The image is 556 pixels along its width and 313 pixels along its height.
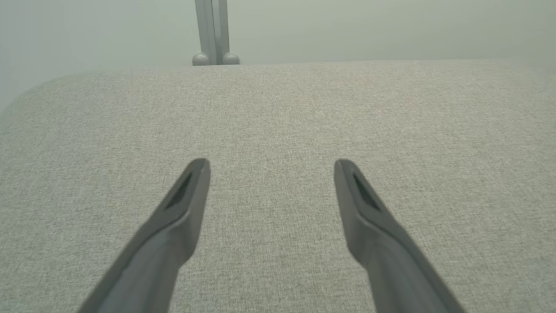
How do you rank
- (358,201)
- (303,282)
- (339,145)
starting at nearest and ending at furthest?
(358,201) < (303,282) < (339,145)

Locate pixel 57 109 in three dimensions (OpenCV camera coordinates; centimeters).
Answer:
(-24.2, -5.2, 32.5)

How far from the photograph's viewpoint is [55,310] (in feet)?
0.573

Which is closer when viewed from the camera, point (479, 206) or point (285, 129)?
point (479, 206)

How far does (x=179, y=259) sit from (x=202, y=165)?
30 mm

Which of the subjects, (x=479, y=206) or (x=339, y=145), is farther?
(x=339, y=145)

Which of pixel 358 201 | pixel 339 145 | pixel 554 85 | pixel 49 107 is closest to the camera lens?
pixel 358 201

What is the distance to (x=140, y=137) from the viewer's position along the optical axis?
282 mm

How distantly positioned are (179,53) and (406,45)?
519 mm

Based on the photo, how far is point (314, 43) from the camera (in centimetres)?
70.3

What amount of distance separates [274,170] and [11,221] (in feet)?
0.664

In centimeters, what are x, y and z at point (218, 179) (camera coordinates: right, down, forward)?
(-4.6, 1.8, 24.5)

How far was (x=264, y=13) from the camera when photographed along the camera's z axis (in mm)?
650

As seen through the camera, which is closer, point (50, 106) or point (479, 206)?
point (479, 206)

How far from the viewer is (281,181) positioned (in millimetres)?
245

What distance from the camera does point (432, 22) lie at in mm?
697

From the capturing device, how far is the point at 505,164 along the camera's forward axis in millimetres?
265

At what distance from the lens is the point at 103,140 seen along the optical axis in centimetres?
27.9

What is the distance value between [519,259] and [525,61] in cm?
37.4

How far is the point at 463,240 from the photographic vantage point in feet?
0.704

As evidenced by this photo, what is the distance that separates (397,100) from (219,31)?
0.465 meters

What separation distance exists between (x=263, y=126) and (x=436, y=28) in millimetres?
613

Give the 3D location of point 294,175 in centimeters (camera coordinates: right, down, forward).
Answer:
(1.3, 1.5, 25.0)
